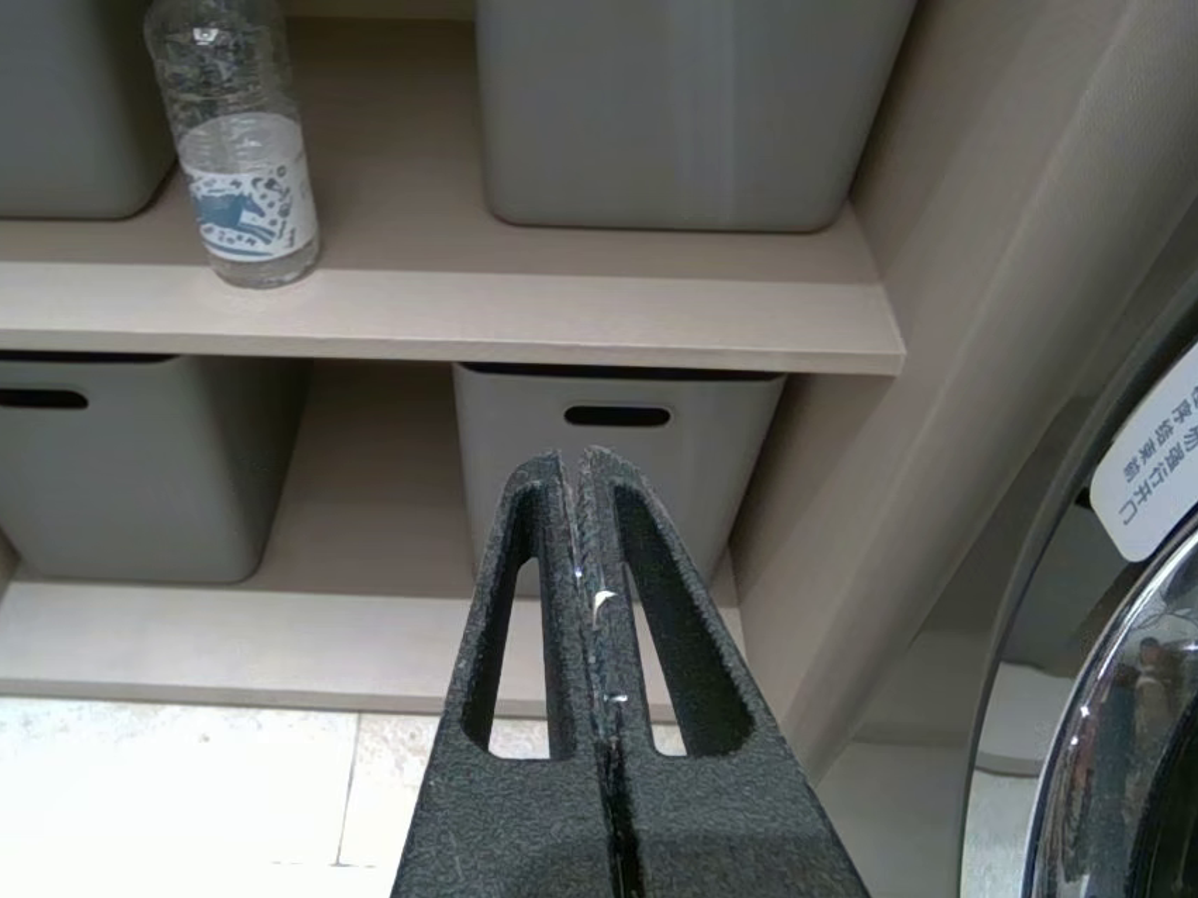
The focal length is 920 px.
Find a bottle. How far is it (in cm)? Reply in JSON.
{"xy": [278, 223], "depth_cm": 53.5}
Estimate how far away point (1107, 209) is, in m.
0.396
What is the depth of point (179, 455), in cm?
76.5
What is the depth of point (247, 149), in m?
0.500
